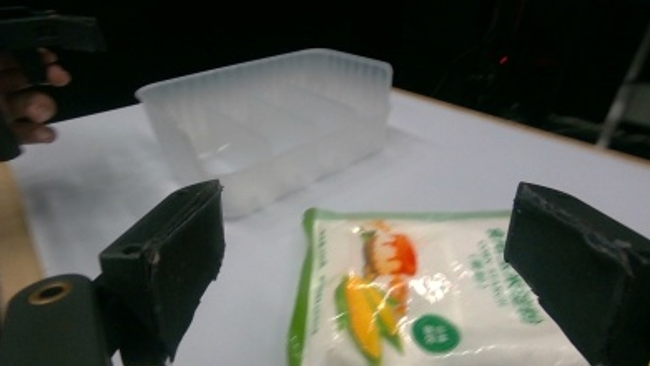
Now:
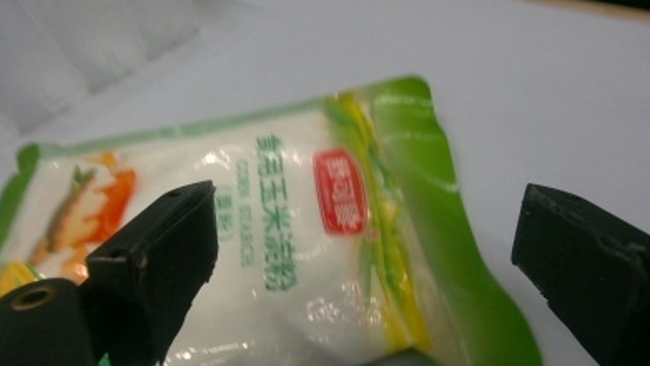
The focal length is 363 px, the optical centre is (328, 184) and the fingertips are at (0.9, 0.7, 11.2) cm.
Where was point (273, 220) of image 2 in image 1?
[514, 281]
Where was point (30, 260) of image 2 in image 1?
[364, 277]
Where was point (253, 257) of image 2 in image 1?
[506, 301]
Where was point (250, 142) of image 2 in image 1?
[481, 230]
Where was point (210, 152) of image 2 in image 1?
[457, 232]
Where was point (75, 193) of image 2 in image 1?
[369, 243]
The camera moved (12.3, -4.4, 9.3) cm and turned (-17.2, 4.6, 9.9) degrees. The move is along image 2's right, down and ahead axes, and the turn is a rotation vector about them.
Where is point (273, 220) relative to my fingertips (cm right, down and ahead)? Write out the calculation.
In image 1: (514, 281)
Lens distortion: small
With the camera's turn undone = (514, 281) rotated by (17.2, -4.6, -9.9) degrees = (479, 140)
Disparity in x = 479 - 273 = 206 px
Pixels from centre = 479 - 328 = 151 px
Depth = (focal length · move right - pixels from centre · move ahead) / disparity = (363 · 12.3 - 151 · 9.3) / 206 = (4464.9 - 1404.3) / 206 = 3060.6 / 206 = 14.9 cm
Right of the camera = (x - centre x) · depth / focal length = (273 - 328) · 14.9 / 363 = -2.3 cm
Down from the camera = (y - centre y) · depth / focal length = (220 - 184) · 14.9 / 363 = 1.5 cm
Offset = (right, down, depth) - fingertips = (-2.3, 1.5, 14.9) - (0.9, 0.7, 11.2) = (-3.2, 0.8, 3.7) cm
Would closing now pinch that exact spot? no
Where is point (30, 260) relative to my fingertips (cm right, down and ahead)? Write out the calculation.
In image 1: (364, 277)
Lens distortion: small
With the camera's turn undone = (364, 277) rotated by (17.2, -4.6, -9.9) degrees = (340, 162)
Disparity in x = 340 - 30 = 310 px
Pixels from centre = 340 - 328 = 12 px
Depth = (focal length · move right - pixels from centre · move ahead) / disparity = (363 · 12.3 - 12 · 9.3) / 310 = (4464.9 - 111.6) / 310 = 4353.3 / 310 = 14.0 cm
Right of the camera = (x - centre x) · depth / focal length = (30 - 328) · 14.0 / 363 = -11.5 cm
Down from the camera = (y - centre y) · depth / focal length = (260 - 184) · 14.0 / 363 = 2.9 cm
Offset = (right, down, depth) - fingertips = (-11.5, 2.9, 14.0) - (0.9, 0.7, 11.2) = (-12.4, 2.2, 2.8) cm
Would closing now pinch that exact spot? no
